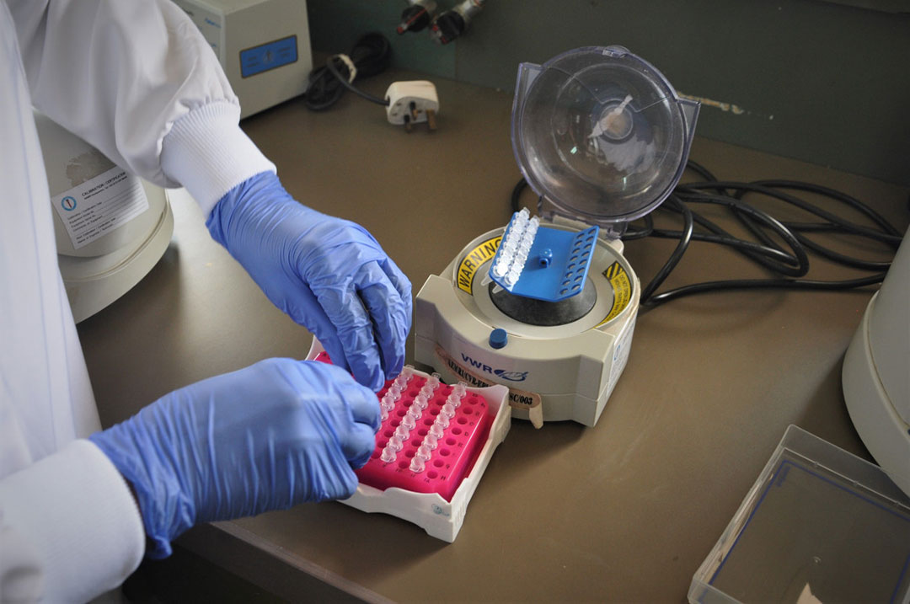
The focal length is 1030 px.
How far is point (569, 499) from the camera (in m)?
0.609
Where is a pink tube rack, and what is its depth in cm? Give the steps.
Pixel: (445, 448)
Edges: (355, 472), (489, 410)
Size in pixels = sqrt((489 - 355)^2 + (472 - 410)^2) = 148 px
Real size: about 8.6 cm
Distance from the camera = focal length * real size / size in pixels = 1030 * 8.6 / 148 = 59.9 cm
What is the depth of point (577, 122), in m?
0.689
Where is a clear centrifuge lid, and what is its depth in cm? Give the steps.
Pixel: (601, 134)
Edges: (519, 81), (677, 181)
Size in pixels = sqrt((677 - 519)^2 + (181 - 81)^2) = 187 px
Real size: about 12.3 cm
Distance from the camera = focal length * real size / size in pixels = 1030 * 12.3 / 187 = 67.7 cm
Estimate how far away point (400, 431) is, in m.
0.605
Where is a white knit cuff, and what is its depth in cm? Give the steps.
Pixel: (211, 152)
Edges: (182, 116), (237, 184)
Size in pixels = sqrt((237 - 182)^2 + (184 - 116)^2) = 87 px
Real size: about 5.7 cm
Distance from the camera = focal length * real size / size in pixels = 1030 * 5.7 / 87 = 67.5 cm
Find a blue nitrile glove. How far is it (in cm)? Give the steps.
Pixel: (245, 446)
Edges: (125, 476), (378, 408)
Size in pixels = sqrt((378 - 125)^2 + (476 - 408)^2) = 262 px
Real size: about 13.9 cm
Distance from the camera = focal length * real size / size in pixels = 1030 * 13.9 / 262 = 54.6 cm
